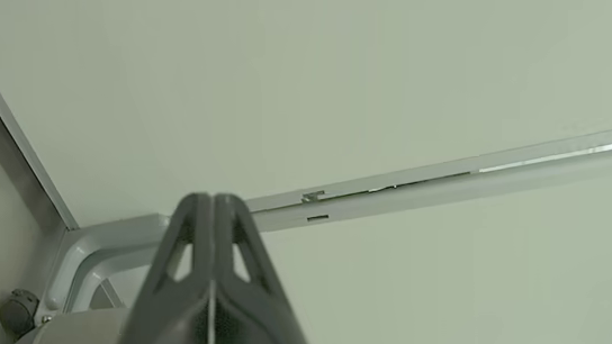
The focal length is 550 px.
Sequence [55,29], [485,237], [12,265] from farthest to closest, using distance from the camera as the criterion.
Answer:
1. [485,237]
2. [12,265]
3. [55,29]

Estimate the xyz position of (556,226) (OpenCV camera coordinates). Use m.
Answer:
(0.396, 0.089, 0.974)

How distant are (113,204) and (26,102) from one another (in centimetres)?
22.2

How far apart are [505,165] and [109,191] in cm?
61.4

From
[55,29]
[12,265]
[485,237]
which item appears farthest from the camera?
[485,237]

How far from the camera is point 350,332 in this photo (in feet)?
3.648

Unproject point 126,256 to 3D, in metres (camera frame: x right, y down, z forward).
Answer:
(-0.313, 0.150, 0.934)

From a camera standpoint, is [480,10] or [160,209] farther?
[160,209]

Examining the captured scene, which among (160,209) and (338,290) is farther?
(338,290)

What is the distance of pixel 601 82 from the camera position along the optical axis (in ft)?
2.691

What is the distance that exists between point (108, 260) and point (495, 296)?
0.698 metres

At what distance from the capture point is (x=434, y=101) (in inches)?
32.23

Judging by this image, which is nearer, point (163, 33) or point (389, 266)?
point (163, 33)

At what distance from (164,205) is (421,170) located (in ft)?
1.329

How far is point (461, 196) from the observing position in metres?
0.922

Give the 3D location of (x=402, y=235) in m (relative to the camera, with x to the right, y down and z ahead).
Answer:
(0.157, 0.106, 0.967)

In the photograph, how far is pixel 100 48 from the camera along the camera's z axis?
0.716 m

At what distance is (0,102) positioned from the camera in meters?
0.746

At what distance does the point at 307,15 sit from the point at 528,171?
16.62 inches

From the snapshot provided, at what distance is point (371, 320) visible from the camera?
1.098 metres

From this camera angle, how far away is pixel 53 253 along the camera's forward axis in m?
0.938

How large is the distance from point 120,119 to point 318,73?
11.54 inches

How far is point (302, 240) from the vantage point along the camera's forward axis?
0.960 meters
